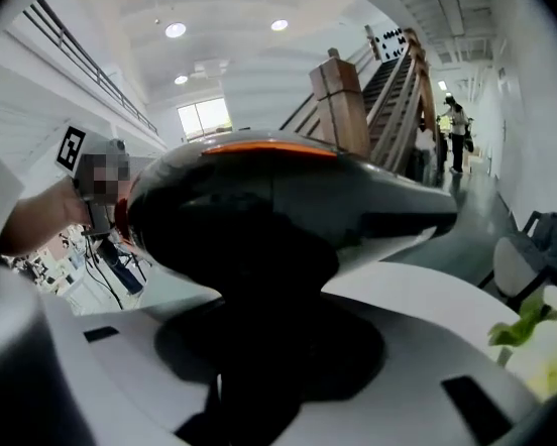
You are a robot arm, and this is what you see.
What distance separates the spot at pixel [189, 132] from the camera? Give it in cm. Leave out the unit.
444

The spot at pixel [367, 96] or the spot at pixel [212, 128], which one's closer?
spot at pixel [367, 96]

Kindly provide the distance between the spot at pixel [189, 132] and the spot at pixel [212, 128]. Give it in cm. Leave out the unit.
86

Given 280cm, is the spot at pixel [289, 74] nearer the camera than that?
yep

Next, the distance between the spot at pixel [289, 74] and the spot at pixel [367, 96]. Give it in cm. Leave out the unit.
151

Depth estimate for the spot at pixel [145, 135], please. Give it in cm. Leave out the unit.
306

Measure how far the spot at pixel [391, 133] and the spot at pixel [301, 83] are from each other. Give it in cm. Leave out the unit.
157

